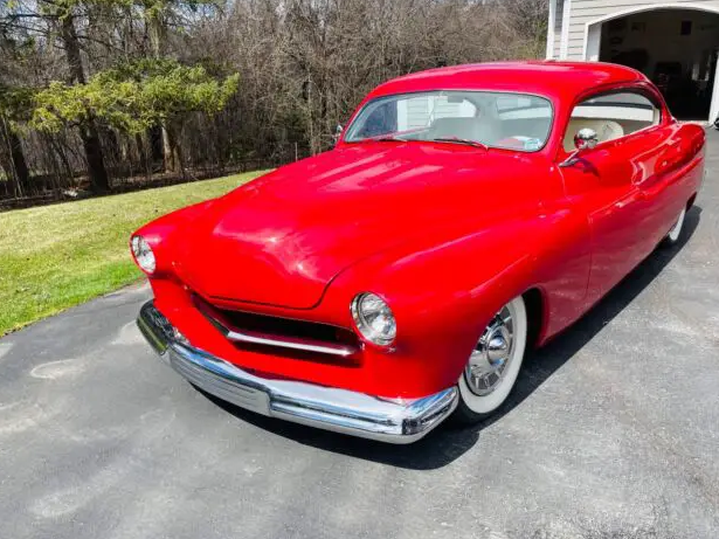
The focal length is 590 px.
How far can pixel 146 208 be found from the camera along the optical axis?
28.7ft

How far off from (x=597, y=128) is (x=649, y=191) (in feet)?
2.66

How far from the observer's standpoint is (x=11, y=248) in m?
6.84

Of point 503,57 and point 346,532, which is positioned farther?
point 503,57

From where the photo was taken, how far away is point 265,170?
46.8ft

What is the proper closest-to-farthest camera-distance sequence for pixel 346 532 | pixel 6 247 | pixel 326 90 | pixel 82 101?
1. pixel 346 532
2. pixel 6 247
3. pixel 82 101
4. pixel 326 90

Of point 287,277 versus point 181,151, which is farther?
point 181,151

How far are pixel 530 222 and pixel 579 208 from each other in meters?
0.48

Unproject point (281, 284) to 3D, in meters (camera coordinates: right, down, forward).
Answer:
(-0.33, 0.06, 2.47)

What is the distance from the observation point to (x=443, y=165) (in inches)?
131

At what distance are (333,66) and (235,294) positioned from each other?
11513 mm

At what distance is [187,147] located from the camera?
48.2ft

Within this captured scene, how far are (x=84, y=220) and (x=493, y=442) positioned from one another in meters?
7.23

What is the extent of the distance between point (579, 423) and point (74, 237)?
6.37m

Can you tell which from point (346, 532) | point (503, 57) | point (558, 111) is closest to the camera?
point (346, 532)

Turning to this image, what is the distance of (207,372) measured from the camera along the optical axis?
8.78 ft

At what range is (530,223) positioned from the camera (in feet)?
9.54

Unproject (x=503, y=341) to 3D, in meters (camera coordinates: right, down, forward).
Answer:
(0.68, 0.34, 2.80)

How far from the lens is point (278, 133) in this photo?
14.5 m

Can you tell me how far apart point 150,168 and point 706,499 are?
1391 centimetres

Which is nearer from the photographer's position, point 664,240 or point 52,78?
point 664,240

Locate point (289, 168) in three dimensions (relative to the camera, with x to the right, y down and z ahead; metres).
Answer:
(-0.44, -0.62, 3.67)

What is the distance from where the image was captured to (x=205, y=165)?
14.8m
